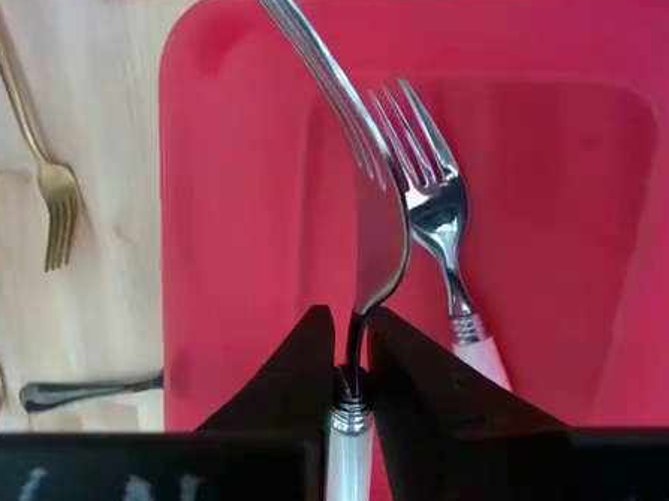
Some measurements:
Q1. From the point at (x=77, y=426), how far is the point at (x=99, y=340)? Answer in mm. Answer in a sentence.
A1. I get 61 mm.

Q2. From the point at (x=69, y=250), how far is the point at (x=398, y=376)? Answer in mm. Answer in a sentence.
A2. I get 216 mm.

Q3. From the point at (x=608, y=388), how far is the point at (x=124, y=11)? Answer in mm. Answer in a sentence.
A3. I get 230 mm.

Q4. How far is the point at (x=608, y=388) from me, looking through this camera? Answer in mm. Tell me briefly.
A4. 158 mm, roughly.

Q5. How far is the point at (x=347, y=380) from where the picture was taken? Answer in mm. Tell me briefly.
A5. Maybe 96 mm.

